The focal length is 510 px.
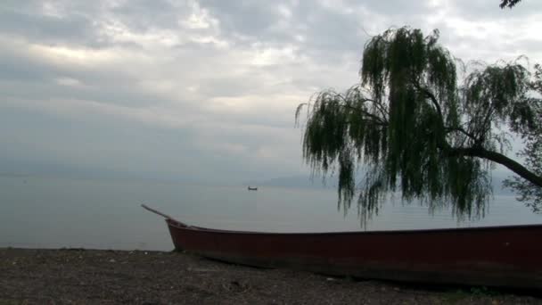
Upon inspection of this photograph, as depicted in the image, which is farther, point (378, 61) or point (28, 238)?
point (28, 238)

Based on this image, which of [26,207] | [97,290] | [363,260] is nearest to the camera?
[97,290]

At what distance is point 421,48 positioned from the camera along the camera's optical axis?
11.2m

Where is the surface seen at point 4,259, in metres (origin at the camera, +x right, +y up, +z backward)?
(-6.26, -2.50, -12.03)

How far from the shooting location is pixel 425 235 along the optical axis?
8758 mm

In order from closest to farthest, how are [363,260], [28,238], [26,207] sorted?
[363,260] < [28,238] < [26,207]

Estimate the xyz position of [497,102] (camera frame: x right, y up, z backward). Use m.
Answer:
(4.88, 1.08, -11.05)

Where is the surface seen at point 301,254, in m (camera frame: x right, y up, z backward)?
(0.65, -2.15, -10.84)

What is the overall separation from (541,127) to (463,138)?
155cm

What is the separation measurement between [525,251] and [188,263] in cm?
771

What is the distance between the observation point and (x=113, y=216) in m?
39.7

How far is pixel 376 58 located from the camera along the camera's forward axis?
1155 cm

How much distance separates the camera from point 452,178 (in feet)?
35.4

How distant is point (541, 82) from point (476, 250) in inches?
189

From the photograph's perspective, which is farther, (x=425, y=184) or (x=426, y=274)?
(x=425, y=184)

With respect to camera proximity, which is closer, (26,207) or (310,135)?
(310,135)

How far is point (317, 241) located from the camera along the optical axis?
1045 cm

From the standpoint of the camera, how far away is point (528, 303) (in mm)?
7352

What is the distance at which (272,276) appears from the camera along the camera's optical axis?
10.5 metres

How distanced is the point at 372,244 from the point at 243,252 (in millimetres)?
3831

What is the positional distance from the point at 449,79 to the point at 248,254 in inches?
239

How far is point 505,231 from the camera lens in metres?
7.88

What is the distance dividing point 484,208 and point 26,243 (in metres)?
19.3
